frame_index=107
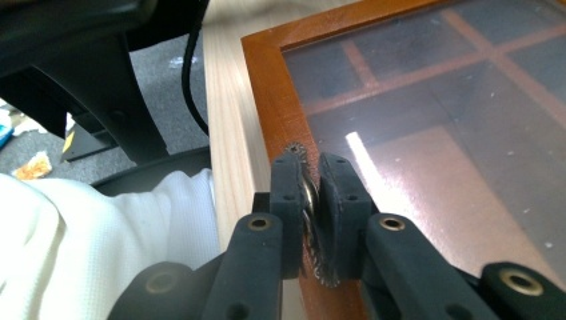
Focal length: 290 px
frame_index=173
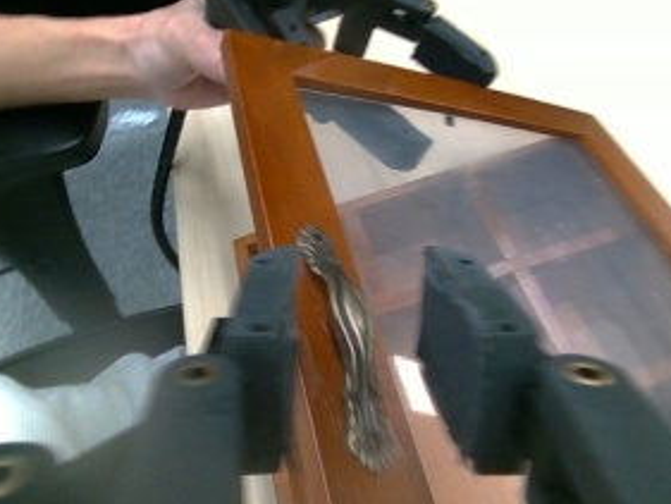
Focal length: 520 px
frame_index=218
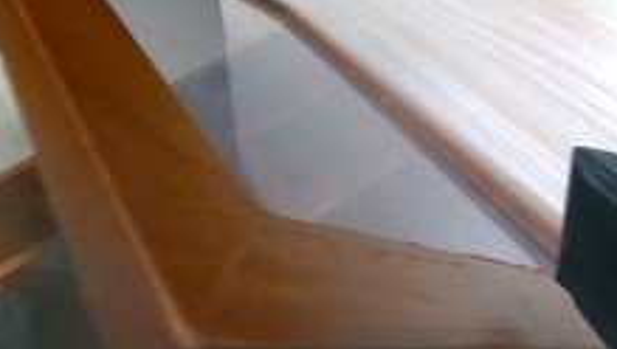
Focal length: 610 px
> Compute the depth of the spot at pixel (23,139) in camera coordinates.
42.9 cm
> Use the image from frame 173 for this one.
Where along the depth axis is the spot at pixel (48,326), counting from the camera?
126.8 cm
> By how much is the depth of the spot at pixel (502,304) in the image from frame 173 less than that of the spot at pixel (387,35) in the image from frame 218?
33.5 cm
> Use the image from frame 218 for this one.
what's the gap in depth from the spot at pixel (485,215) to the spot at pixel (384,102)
7.6 cm
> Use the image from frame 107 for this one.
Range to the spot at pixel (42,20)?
28.0 cm
